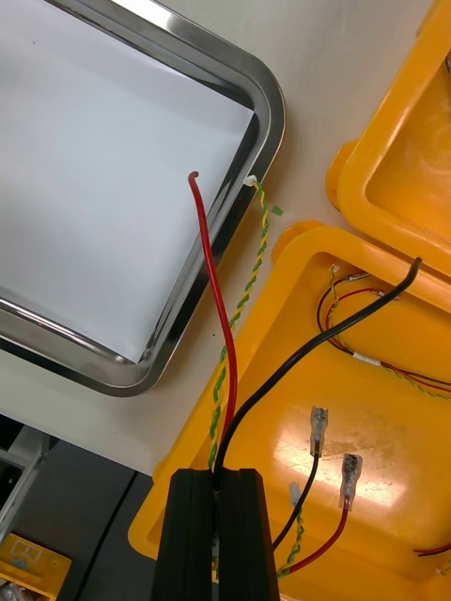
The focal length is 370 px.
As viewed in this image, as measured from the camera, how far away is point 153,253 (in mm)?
281

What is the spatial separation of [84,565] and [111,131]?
1840 mm

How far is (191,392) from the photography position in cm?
33.1

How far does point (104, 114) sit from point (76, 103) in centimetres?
2.0

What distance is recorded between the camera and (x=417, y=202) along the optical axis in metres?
0.258

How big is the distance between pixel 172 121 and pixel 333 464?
1.056 ft

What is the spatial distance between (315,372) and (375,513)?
0.578 feet

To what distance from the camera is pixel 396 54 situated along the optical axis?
0.231m

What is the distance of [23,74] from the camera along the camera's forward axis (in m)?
0.243

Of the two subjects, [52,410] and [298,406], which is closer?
[298,406]

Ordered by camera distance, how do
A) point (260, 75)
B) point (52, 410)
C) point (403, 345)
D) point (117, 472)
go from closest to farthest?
point (260, 75) < point (403, 345) < point (52, 410) < point (117, 472)

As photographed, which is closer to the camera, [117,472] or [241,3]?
[241,3]

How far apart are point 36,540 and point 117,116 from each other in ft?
5.885

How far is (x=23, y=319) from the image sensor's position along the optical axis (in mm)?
302

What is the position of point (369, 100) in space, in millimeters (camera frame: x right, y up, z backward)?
(100, 131, -241)

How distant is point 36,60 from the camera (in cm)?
24.0

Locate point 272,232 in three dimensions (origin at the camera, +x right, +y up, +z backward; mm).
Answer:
(40, 50, -275)

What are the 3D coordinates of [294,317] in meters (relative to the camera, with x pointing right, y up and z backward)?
(0.061, -0.014, -0.295)

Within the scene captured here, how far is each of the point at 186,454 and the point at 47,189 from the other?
218mm

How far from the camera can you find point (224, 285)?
292mm

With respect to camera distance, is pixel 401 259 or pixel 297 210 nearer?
pixel 401 259

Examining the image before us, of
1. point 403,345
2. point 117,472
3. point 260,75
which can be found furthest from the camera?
point 117,472

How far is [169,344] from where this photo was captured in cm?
27.9
